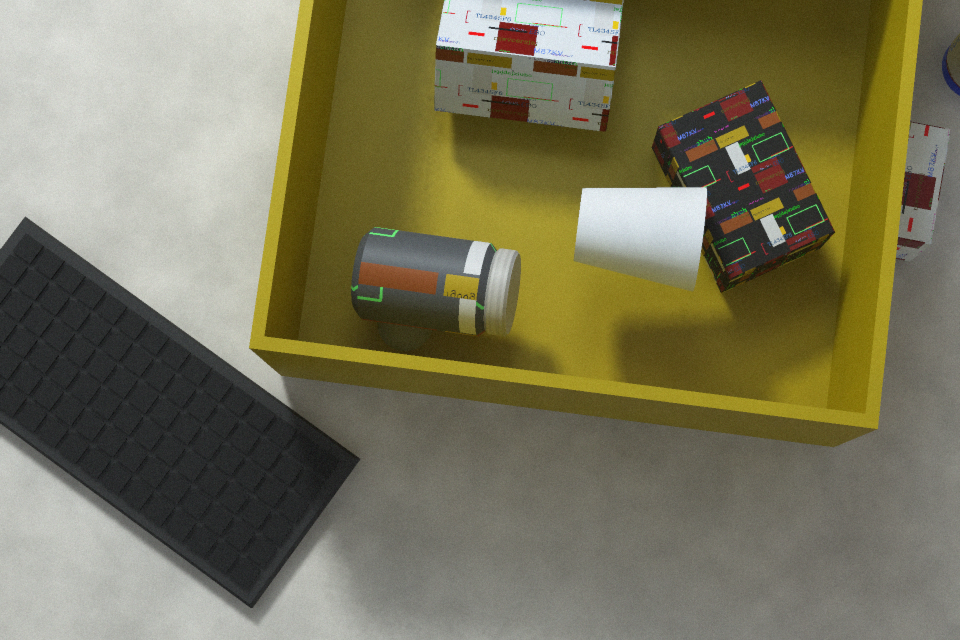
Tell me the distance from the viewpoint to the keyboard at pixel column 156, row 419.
Looks like 1.38 metres.
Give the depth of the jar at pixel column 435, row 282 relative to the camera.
The jar at pixel column 435, row 282 sits about 1.30 metres away.
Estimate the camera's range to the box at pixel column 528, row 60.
That's 1.33 metres.
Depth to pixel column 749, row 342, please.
1.39 metres, roughly.
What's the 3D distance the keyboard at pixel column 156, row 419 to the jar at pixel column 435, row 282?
Somewhere around 0.24 metres.
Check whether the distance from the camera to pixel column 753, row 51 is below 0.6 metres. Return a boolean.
False
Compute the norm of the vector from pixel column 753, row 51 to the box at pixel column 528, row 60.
Around 0.19 metres.
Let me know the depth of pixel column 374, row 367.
Roughly 1.25 metres.
